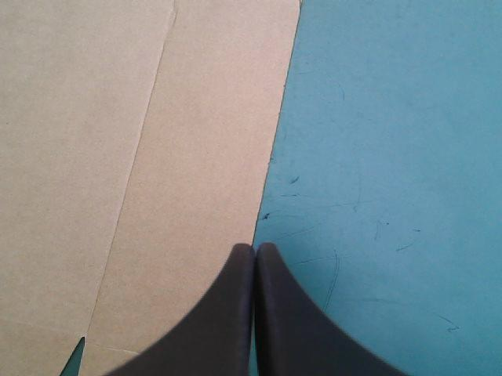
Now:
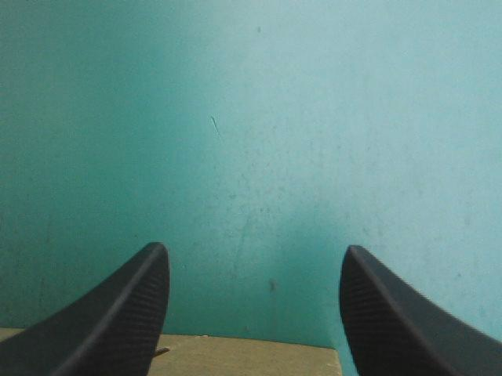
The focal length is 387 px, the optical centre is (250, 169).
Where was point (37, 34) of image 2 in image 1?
out of view
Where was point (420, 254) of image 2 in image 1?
out of view
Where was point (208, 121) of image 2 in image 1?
out of view
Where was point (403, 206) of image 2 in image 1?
out of view
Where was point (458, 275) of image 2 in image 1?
out of view
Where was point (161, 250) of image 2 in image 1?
on the gripper
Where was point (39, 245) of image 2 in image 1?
out of view
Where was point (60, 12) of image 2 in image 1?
out of view
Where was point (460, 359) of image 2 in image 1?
on the gripper
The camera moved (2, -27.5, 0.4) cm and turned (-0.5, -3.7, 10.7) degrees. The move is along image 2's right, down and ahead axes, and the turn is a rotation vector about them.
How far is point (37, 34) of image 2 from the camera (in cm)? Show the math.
Same point in image 1: out of view, so can't triangulate
Estimated depth ≈ 37.2 cm
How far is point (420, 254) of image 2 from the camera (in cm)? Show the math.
Same point in image 1: out of view, so can't triangulate
Estimated depth ≈ 28.3 cm
